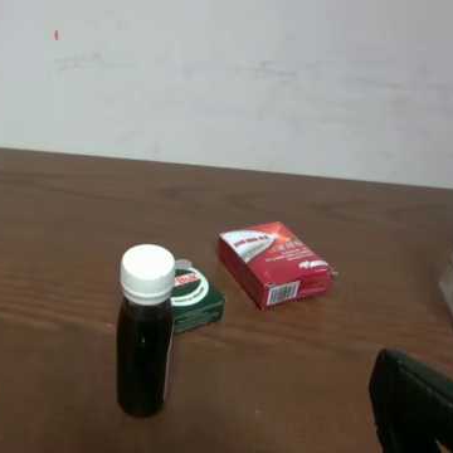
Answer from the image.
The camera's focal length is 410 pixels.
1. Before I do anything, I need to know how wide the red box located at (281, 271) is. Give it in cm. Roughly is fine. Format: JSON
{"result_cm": 8}
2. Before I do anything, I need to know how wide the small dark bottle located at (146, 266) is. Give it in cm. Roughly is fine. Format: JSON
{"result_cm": 3}
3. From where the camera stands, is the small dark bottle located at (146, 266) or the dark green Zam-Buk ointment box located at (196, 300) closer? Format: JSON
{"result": "small dark bottle"}
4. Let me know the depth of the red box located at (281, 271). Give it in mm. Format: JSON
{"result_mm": 351}
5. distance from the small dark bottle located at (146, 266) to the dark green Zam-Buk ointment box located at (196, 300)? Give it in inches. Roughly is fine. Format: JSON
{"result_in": 5}
